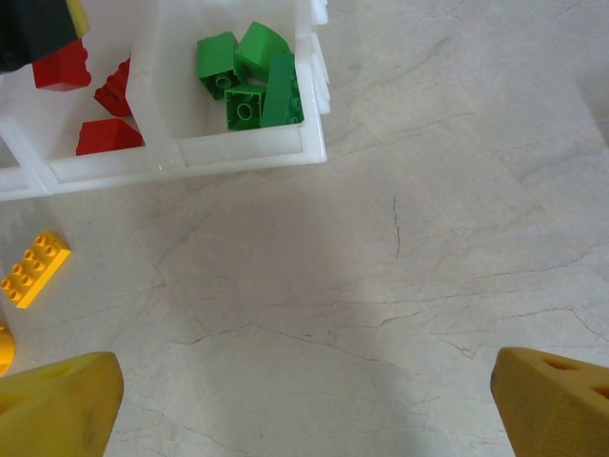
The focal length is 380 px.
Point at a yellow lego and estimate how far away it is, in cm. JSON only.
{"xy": [43, 259], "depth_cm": 32.5}
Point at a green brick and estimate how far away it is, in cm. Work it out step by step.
Position in the image: (221, 71)
Opposite edges: (197, 72), (237, 61)
Span in the image = sqrt((237 - 197)^2 + (72 - 61)^2) = 41 px
True span: about 3.4 cm
Distance from the camera = focal length * true span / span in the image = 380 * 3.4 / 41 = 31.5 cm
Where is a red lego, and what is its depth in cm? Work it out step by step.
Position in the image: (60, 71)
Opposite edges: (57, 50), (65, 90)
Span in the image = sqrt((65 - 57)^2 + (90 - 50)^2) = 41 px
True span: about 2.4 cm
Distance from the camera = focal length * true span / span in the image = 380 * 2.4 / 41 = 22.2 cm
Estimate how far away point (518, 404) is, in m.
0.084
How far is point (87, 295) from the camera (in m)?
0.315
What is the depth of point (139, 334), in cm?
29.2
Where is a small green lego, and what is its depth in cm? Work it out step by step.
Position in the image: (244, 99)
Opposite edges: (226, 108), (263, 108)
Span in the image = 263 - 226 = 37 px
True span: about 3.0 cm
Distance from the camera = focal length * true span / span in the image = 380 * 3.0 / 37 = 30.8 cm
